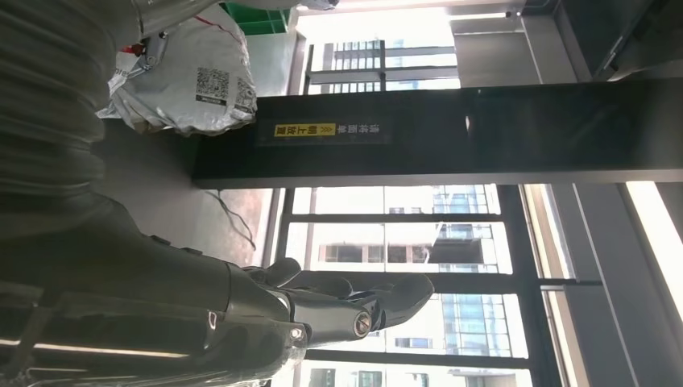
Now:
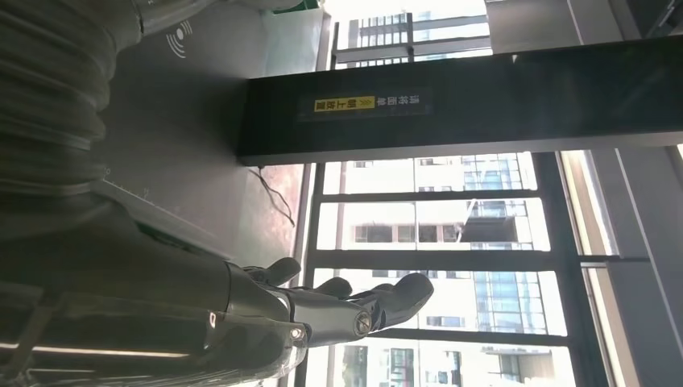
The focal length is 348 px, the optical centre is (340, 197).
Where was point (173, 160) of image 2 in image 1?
[116, 184]
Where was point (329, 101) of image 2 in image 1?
[290, 127]
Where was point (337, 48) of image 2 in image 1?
[312, 70]
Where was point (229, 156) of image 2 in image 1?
[183, 179]
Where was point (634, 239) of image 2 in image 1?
[588, 264]
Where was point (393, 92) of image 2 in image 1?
[354, 120]
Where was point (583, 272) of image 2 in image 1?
[543, 295]
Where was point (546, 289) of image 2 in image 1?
[510, 311]
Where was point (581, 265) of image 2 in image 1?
[541, 288]
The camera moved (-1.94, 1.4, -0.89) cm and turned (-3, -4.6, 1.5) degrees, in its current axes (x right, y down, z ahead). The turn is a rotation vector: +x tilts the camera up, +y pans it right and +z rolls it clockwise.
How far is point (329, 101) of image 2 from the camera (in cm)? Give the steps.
In image 1: (290, 127)
Lens distortion: small
Without the rotation = (290, 127) rotated by (3, 4.6, -1.5) degrees = (316, 109)
Disparity in x = 316 - 329 = -13 px
Pixels from centre = 316 - 340 = -24 px
Depth = (focal length · move right - pixels from centre · move ahead) / disparity = (348 · (-1.94) - (-24) · (-0.89)) / (-13) = (-675.12 - 21.36) / (-13) = -696.48 / (-13) = 53.6 cm
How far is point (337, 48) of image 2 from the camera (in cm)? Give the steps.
In image 1: (312, 70)
Lens distortion: small
Without the rotation = (312, 70) rotated by (3, 4.6, -1.5) degrees = (336, 50)
Disparity in y = 50 - 48 = 2 px, too small to triangulate
Estimated depth ≈ 425.1 cm
